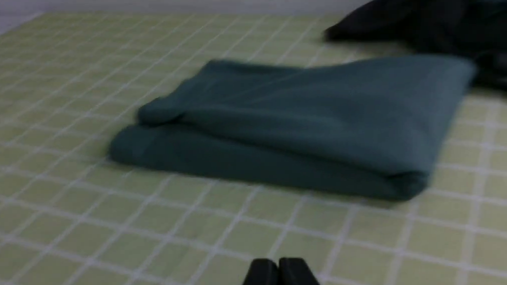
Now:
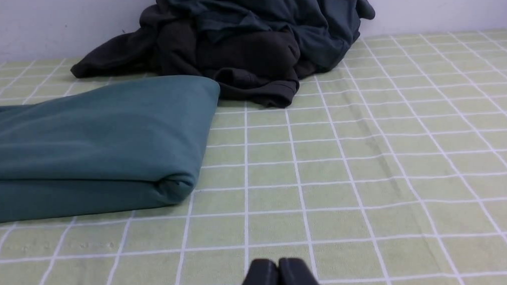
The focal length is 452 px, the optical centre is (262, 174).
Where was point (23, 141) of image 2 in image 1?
[279, 111]
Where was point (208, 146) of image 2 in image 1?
[445, 141]
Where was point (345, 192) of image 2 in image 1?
out of view
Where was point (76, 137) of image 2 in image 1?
[325, 115]
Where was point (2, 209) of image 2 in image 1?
[257, 169]
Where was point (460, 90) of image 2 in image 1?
out of view
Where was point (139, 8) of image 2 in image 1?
out of view
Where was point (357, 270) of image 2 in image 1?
out of view
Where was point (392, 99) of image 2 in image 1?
out of view
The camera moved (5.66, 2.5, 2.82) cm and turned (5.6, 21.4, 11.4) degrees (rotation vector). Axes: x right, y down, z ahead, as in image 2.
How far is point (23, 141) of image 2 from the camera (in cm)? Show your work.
Same point in image 1: (279, 111)
Lens distortion: small
Without the rotation = (279, 111) rotated by (-5.6, -21.4, -11.4) degrees = (96, 169)
Parallax in x = 96 - 23 = 73 px
Pixels from centre = 96 - 262 = -166 px
Depth = (focal length * move right - pixels from centre * move ahead) / parallax = (452 * 5.66 - (-166) * 2.82) / 73 = (2558.32 - (-468.12)) / 73 = 3026.44 / 73 = 41.5 cm
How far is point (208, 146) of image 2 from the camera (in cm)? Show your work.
Same point in image 1: (445, 141)
Lens distortion: small
Without the rotation = (445, 141) rotated by (-5.6, -21.4, -11.4) degrees = (263, 170)
Parallax in x = 263 - 208 = 55 px
Pixels from centre = 263 - 262 = 1 px
Depth = (focal length * move right - pixels from centre * move ahead) / parallax = (452 * 5.66 - 1 * 2.82) / 55 = (2558.32 - 2.82) / 55 = 2555.5 / 55 = 46.5 cm
